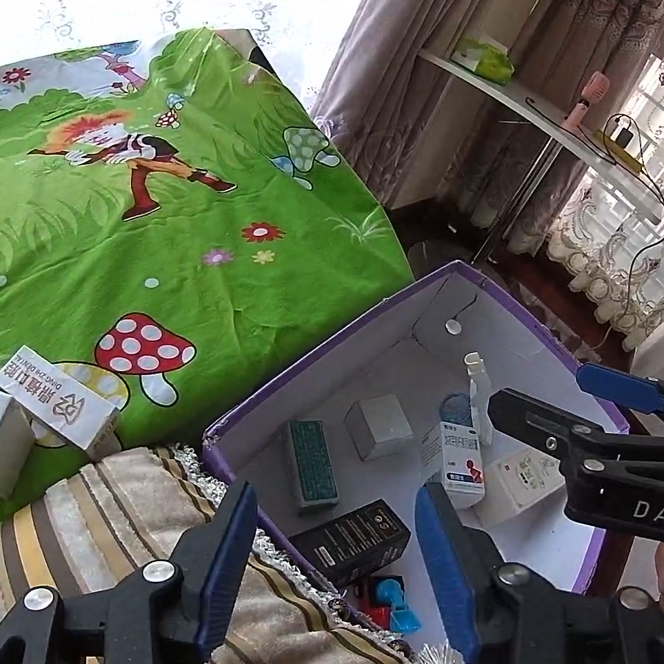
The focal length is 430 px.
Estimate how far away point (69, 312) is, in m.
0.242
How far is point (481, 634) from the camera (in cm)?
6.4
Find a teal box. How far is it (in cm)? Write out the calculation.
Position in the image: (314, 465)
Endpoints: (299, 420), (319, 509)
Size in the image = sqrt((319 - 299)^2 + (509 - 420)^2) = 91 px
True size ≈ 7.2 cm
Depth = focal length * true size / size in the image = 430 * 7.2 / 91 = 34.0 cm
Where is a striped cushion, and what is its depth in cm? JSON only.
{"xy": [65, 524], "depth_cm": 13.9}
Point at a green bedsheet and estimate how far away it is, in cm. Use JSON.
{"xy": [65, 248], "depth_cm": 27.0}
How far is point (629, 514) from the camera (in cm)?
10.4
